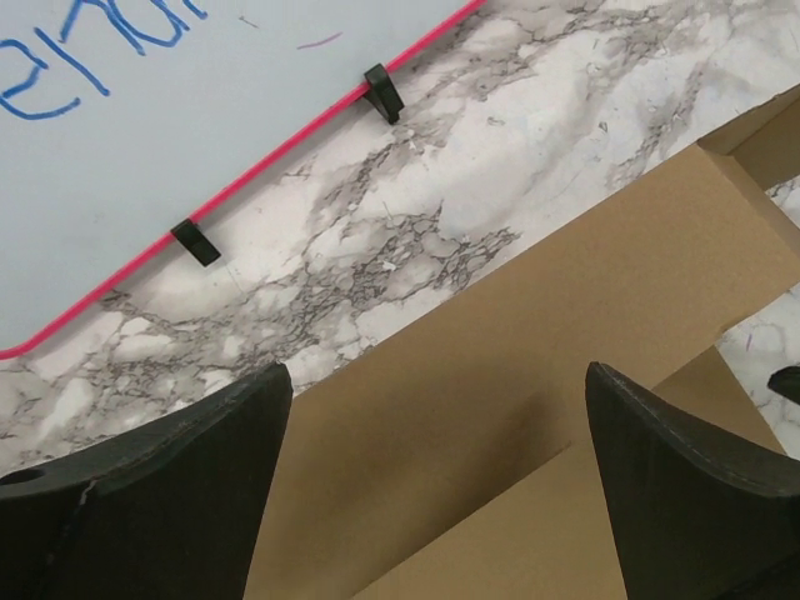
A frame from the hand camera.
[request] How far forward until the jaws are level with the whiteboard @ (113, 105)?
A: 11.7 cm
B: 7.8 cm
C: 17.6 cm
D: 5.2 cm
[reply] C
[request] Determine if the whiteboard @ (113, 105) is positioned left of the end effector.
A: Yes
B: No
[reply] A
[request] Distance, please: fingertips to the cardboard @ (444, 418).
A: 1.2 cm
B: 2.4 cm
[reply] B
